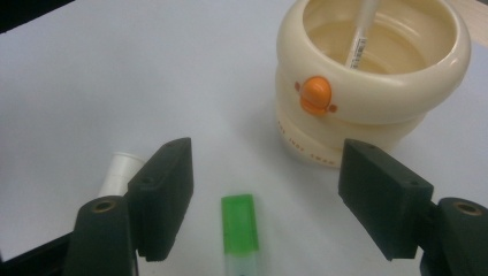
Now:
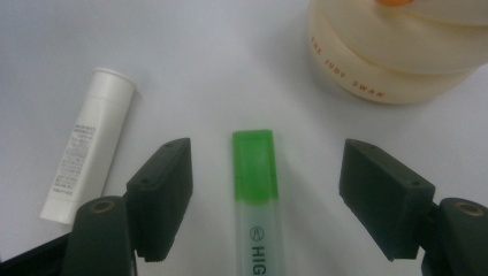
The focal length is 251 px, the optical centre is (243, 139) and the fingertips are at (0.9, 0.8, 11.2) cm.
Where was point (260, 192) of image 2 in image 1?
[243, 246]
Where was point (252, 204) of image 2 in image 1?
[238, 256]
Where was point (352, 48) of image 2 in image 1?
[304, 133]
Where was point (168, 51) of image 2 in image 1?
[169, 132]
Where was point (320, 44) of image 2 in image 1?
[284, 126]
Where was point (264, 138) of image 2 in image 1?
[245, 201]
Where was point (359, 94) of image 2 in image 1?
[317, 163]
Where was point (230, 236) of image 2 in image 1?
out of view
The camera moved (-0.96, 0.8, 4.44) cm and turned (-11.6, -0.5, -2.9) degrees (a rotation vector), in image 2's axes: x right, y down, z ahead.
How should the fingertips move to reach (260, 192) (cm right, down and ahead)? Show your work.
Same point in image 1: (243, 246)
Lens distortion: small
With the camera's turn undone = (243, 246) rotated by (11.6, 0.5, 2.9) degrees = (241, 190)
Shift in x = 241 - 260 = -19 px
Pixels from centre = 241 - 243 = -2 px
Depth = (focal length * move right - pixels from centre * move ahead) / shift = (251 * (-0.96) - (-2) * 4.44) / (-19) = (-240.96 - (-8.88)) / (-19) = -232.08 / (-19) = 12.2 cm
Right of the camera = (x - centre x) * depth / focal length = (260 - 243) * 12.2 / 251 = 0.8 cm
Down from the camera = (y - centre y) * depth / focal length = (192 - 139) * 12.2 / 251 = 2.6 cm
From the fingertips = (right, down, depth) - fingertips = (0.8, 2.6, 12.2) - (0.9, 0.8, 11.2) = (-0.1, 1.8, 1.0) cm
Between the fingers? no
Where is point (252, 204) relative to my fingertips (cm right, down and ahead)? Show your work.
Same point in image 1: (238, 256)
Lens distortion: small
With the camera's turn undone = (238, 256) rotated by (11.6, 0.5, 2.9) degrees = (236, 198)
Shift in x = 236 - 252 = -16 px
Pixels from centre = 236 - 243 = -7 px
Depth = (focal length * move right - pixels from centre * move ahead) / shift = (251 * (-0.96) - (-7) * 4.44) / (-16) = (-240.96 - (-31.08)) / (-16) = -209.88 / (-16) = 13.1 cm
Right of the camera = (x - centre x) * depth / focal length = (252 - 243) * 13.1 / 251 = 0.5 cm
Down from the camera = (y - centre y) * depth / focal length = (204 - 139) * 13.1 / 251 = 3.4 cm
From the fingertips = (right, down, depth) - fingertips = (0.5, 3.4, 13.1) - (0.9, 0.8, 11.2) = (-0.4, 2.6, 1.9) cm
Between the fingers? no
